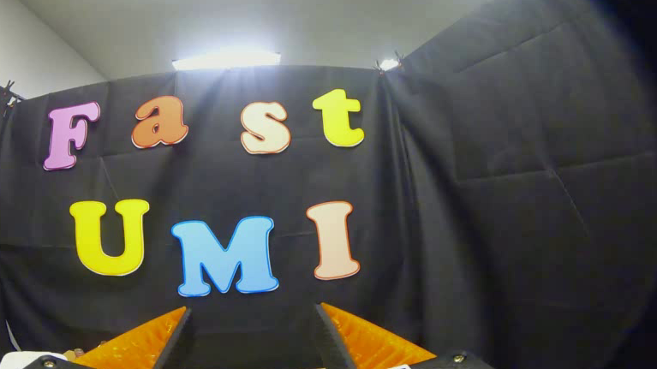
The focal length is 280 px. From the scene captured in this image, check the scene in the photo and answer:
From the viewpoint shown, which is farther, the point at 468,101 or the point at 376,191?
the point at 376,191

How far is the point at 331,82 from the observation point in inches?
44.43

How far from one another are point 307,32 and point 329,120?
2015mm

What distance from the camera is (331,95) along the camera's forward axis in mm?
1102

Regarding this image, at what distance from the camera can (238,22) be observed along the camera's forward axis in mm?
2124

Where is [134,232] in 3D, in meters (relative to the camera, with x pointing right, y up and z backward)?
(-0.607, -0.175, -0.706)

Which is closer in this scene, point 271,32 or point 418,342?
point 418,342

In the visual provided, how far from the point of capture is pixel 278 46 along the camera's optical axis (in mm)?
2643

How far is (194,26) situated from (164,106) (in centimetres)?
191.7

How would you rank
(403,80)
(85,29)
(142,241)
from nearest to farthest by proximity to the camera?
(142,241)
(403,80)
(85,29)

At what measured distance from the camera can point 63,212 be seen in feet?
2.02

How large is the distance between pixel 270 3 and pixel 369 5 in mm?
923

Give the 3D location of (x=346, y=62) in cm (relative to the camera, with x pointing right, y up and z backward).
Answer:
(31.3, 166.8, -309.7)

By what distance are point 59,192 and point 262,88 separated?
3.014 ft

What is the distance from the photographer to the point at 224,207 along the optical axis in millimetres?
848

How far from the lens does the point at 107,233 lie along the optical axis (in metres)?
0.67

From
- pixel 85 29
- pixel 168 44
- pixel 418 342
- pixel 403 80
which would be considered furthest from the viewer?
pixel 168 44

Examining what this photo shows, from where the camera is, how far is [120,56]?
6.761 feet

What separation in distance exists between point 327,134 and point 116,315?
3.490 ft

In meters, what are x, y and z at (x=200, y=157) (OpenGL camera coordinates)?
(-0.430, 0.107, -0.861)

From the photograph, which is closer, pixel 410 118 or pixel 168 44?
pixel 410 118

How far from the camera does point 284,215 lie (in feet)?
2.99

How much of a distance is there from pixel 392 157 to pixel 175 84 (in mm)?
918
